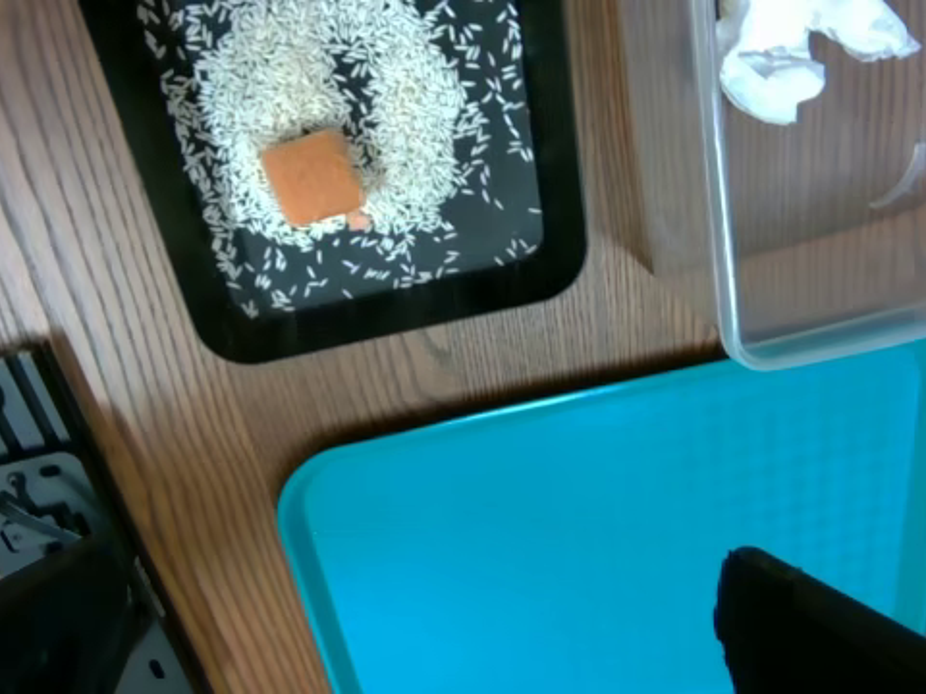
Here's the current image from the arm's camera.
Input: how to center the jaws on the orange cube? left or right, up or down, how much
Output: Roughly 5.0 centimeters to the left and 1.9 centimeters up.
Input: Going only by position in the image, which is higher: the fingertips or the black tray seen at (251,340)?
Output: In the image, the black tray seen at (251,340) appears higher than the fingertips.
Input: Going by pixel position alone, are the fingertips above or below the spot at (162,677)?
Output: In the image, the fingertips are above the spot at (162,677).
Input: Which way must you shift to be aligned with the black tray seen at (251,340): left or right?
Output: I'm going with left.
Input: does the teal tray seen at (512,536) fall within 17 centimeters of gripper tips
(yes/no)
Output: no
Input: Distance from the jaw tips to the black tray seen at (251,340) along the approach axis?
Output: Still 22.1 centimeters.
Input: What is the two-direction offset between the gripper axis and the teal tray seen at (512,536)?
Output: To line the gripper up with the teal tray seen at (512,536) in its own frame, it should move 5.6 centimeters to the right and 20.8 centimeters down.
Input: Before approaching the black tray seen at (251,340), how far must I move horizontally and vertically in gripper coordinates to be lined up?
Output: To center the black tray seen at (251,340) on the tool axis, the gripper moves 8.8 centimeters to the left and 6.6 centimeters down.
